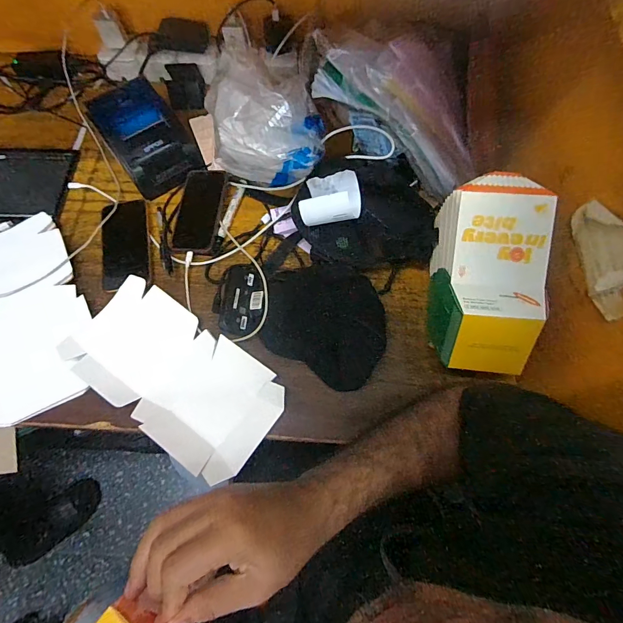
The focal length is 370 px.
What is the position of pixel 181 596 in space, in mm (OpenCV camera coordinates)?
(-92, 202, 263)

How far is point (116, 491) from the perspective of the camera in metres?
1.22

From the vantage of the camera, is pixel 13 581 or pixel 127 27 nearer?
pixel 127 27

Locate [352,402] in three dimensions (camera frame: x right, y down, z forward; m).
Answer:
(0.060, 0.135, 0.546)

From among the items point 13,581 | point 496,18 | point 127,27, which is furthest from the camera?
point 13,581

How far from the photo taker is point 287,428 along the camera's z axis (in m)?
0.54

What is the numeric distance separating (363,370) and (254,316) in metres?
0.19

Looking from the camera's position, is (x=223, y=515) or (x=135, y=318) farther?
(x=135, y=318)

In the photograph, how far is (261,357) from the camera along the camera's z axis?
0.57 m

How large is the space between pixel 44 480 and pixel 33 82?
112.6 centimetres

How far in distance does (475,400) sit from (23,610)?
4.821 ft

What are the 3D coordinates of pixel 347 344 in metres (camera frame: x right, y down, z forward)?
(0.056, 0.051, 0.574)

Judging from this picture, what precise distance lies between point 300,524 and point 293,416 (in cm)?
23.8

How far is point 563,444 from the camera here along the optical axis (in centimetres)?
35.6

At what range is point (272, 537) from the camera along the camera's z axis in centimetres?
28.9

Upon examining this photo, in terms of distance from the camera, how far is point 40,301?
1.877 feet

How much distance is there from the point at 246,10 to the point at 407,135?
0.43 metres

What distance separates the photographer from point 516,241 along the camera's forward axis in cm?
43.7

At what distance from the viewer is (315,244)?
1.943 ft

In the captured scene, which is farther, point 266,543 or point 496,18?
point 496,18

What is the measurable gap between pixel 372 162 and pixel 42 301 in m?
0.56

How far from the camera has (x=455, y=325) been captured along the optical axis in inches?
17.39

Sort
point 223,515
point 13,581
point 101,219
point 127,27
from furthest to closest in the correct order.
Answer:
1. point 13,581
2. point 127,27
3. point 101,219
4. point 223,515
